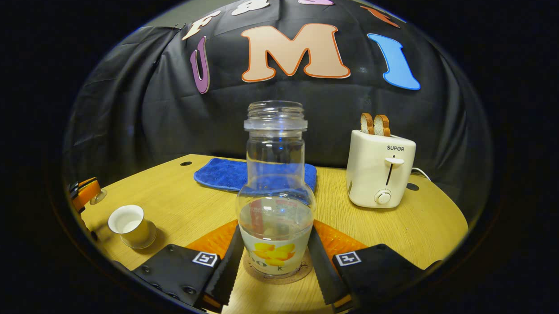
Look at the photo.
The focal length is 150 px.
Where in the image do you see a toaster, and how far from the camera (in cm)?
Answer: column 379, row 169, 20.0 centimeters
How far back from the lens is the point at column 395, row 120? Answer in a sentence.
Answer: Measured from the camera, the point at column 395, row 120 is 34.6 centimeters away.
